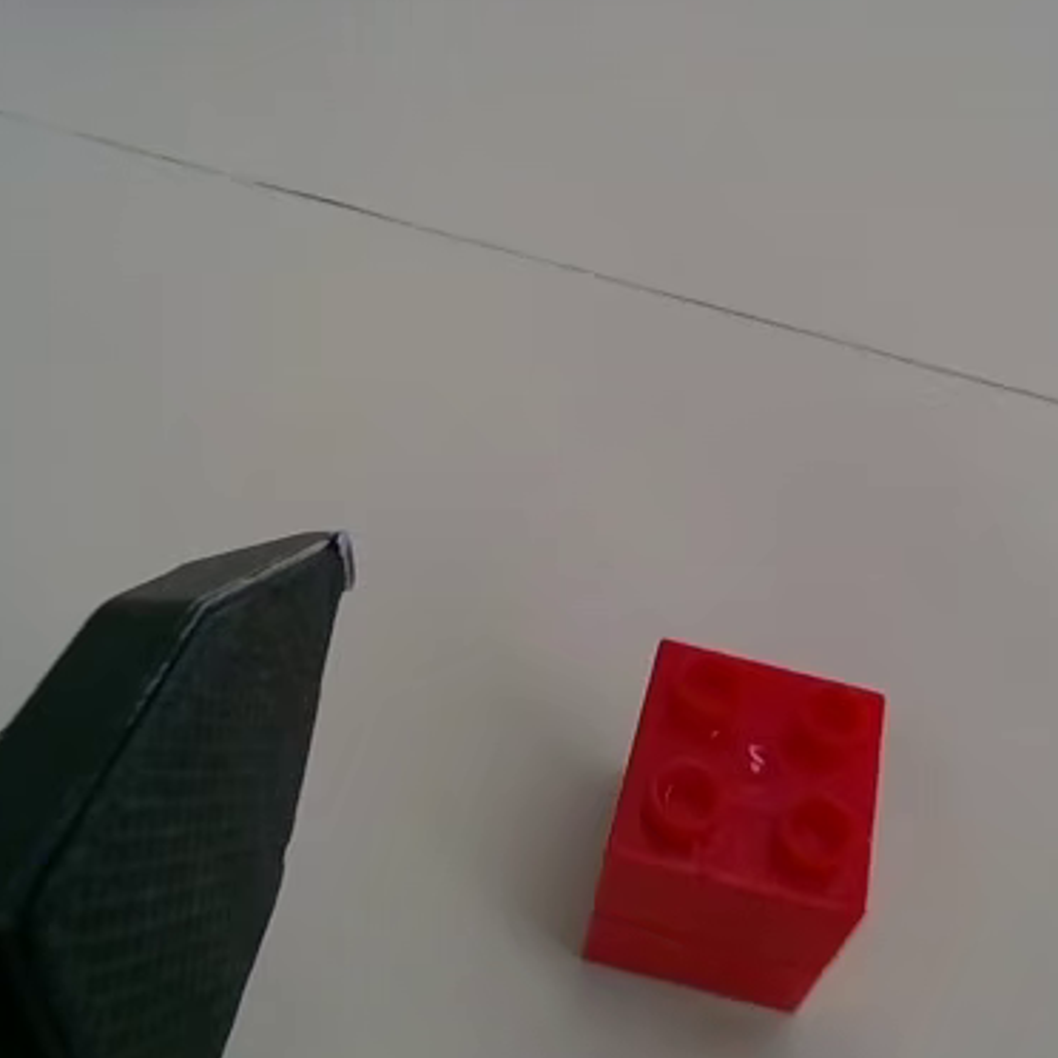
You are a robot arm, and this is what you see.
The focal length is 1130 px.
How wide is the red cube near [740, 820] where the fingers would close on it, in cm? Leave out the unit.
Answer:
3.0
Camera-to-red cube near [740, 820] range, in cm? Leave out the unit.
Answer:
13.1
